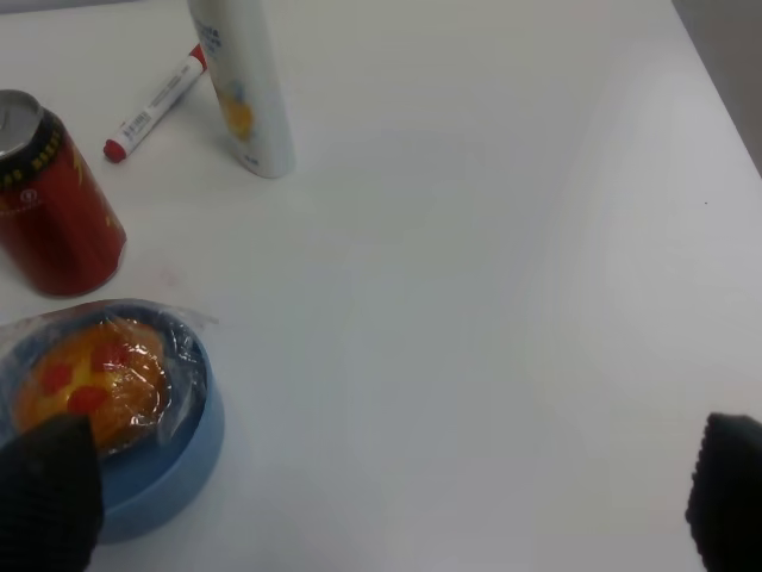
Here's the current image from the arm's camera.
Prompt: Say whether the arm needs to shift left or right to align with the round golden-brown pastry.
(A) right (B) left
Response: B

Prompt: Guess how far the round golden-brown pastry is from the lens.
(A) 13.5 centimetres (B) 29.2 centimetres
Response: B

